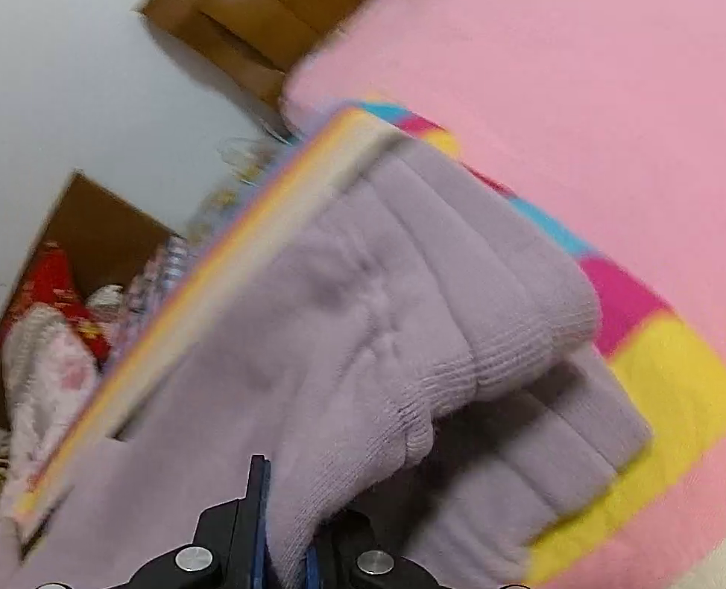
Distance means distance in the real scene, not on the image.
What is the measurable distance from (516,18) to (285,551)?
2.089 ft

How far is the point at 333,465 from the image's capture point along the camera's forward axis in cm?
9.7

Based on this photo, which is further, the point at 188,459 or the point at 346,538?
the point at 188,459

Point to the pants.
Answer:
(358, 342)

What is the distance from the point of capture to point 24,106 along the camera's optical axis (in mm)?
1264

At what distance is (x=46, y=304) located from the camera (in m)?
1.340

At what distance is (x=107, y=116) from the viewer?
4.600 ft

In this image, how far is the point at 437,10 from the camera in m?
0.735

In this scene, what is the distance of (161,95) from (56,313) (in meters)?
0.863

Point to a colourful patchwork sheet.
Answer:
(678,380)

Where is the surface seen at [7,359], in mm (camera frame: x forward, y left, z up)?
(1411, 1390, -215)

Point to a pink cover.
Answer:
(619,89)

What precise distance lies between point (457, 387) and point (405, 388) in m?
0.013

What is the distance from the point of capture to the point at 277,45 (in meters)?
1.306

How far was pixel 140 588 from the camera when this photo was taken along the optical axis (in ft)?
0.195

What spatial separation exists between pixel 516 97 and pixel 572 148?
0.124m

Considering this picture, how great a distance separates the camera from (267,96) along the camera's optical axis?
4.607 ft

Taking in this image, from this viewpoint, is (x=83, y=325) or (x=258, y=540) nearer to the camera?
(x=258, y=540)

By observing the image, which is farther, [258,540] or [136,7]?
[136,7]

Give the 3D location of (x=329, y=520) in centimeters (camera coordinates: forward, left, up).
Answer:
(9.0, 0.6, -4.8)
